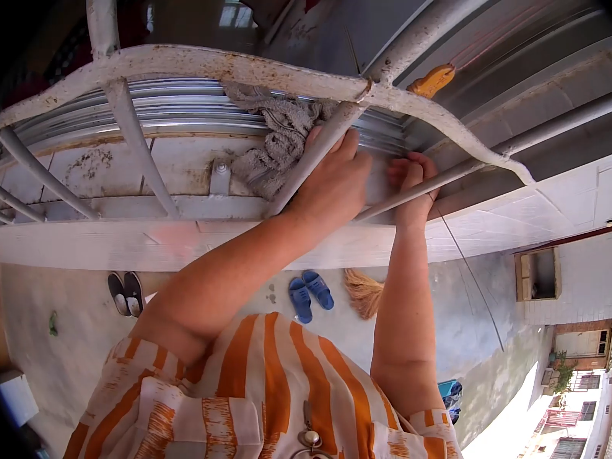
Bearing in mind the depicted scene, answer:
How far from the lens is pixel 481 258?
1.927 metres

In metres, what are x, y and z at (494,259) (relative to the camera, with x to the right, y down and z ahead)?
(2.200, 0.324, 2.085)

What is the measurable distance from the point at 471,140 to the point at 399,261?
0.218 metres

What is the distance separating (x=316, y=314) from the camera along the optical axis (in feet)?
4.378

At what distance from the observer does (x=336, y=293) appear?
4.544 ft

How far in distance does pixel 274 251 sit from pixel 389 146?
263 millimetres

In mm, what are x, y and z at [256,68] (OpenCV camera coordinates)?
(-70, -210, 251)

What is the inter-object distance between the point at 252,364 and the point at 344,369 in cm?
13.0

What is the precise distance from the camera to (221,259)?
237 mm

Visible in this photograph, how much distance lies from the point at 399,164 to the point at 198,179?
29.5 cm

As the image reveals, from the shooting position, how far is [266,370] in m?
0.184

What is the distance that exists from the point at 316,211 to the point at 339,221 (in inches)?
1.14

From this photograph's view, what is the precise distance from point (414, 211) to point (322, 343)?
0.243 m

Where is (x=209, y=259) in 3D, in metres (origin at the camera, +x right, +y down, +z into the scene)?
(-0.105, 0.031, 0.238)

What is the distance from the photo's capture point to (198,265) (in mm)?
234

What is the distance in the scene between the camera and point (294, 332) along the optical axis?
0.371m

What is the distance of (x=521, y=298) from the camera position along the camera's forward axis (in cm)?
226.1

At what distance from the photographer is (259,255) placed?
23.6 cm
